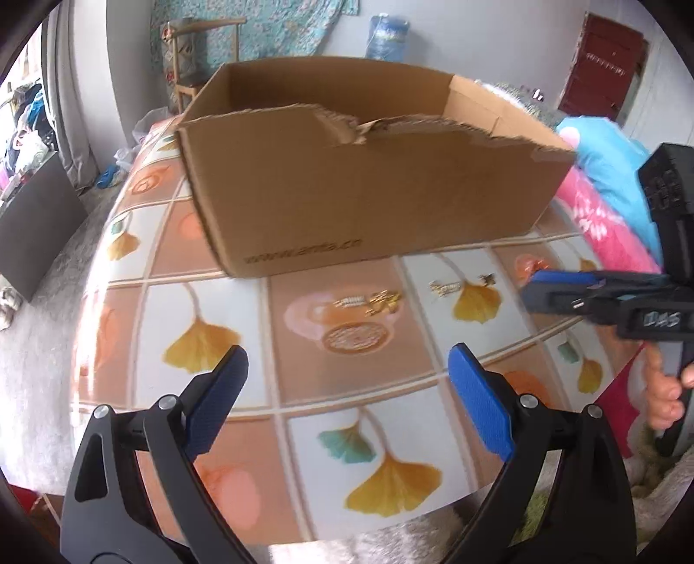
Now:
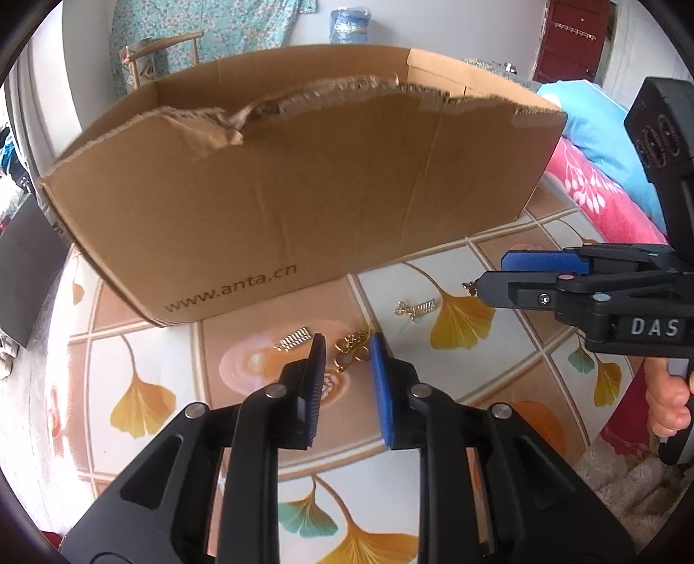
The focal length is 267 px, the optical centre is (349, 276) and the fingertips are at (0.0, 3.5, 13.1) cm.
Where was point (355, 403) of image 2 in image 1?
[396, 350]
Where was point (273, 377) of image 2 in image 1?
[333, 325]
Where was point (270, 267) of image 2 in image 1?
[342, 238]
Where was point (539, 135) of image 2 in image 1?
[551, 168]
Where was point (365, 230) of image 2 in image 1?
[416, 220]
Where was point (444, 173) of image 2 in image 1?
[477, 187]
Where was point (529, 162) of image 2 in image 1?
[541, 189]
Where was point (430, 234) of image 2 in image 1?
[459, 233]
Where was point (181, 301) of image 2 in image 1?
[261, 255]
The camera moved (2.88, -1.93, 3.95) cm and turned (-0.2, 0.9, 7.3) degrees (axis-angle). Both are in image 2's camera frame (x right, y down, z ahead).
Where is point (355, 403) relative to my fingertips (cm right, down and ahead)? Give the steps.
Same point in image 1: (396, 350)
Lens distortion: too large to triangulate
Depth by eye ≈ 11.6 cm
Right of the camera ≈ 0.3 cm
Down from the camera ≈ 6.0 cm
From the fingertips = (right, down, depth) − fingertips = (0.3, 6.0, 11.6) − (0.0, 3.5, 13.1) = (0.3, 2.5, -1.5) cm
If I closed now, would that point be between the fingertips? no
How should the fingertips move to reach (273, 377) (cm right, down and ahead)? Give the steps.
Same point in image 1: (333, 325)
Lens distortion: too large to triangulate
Depth by eye ≈ 12.1 cm
Right of the camera ≈ -3.7 cm
Down from the camera ≈ 5.0 cm
From the fingertips = (right, down, depth) − fingertips = (-3.7, 5.0, 12.1) − (0.0, 3.5, 13.1) = (-3.7, 1.5, -1.0) cm
If I closed now, would that point be between the fingertips? maybe
